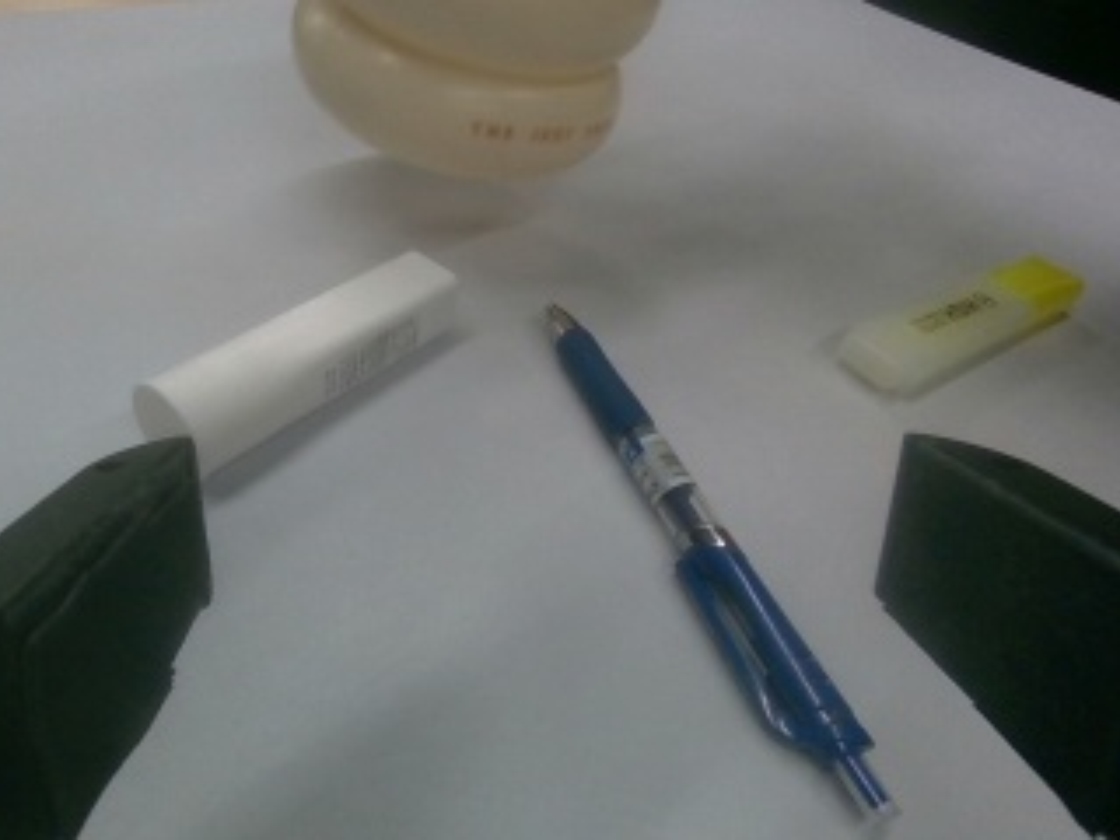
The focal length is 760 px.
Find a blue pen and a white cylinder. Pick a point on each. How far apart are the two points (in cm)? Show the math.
Blue pen: pixel (691, 526), depth: about 17.4 cm
White cylinder: pixel (306, 351), depth: about 18.1 cm
Gap across the image: about 9.8 cm
Depth gap = 18.1 - 17.4 = 0.7 cm
Straight-line distance = sqrt(gap across the image^2 + depth gap^2) = sqrt(9.8^2 + 0.7^2) = 9.8 cm
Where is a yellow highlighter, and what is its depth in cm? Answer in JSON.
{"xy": [960, 320], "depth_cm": 24.3}
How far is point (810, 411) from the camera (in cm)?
22.2
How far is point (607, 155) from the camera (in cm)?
32.4
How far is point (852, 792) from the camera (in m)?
0.140
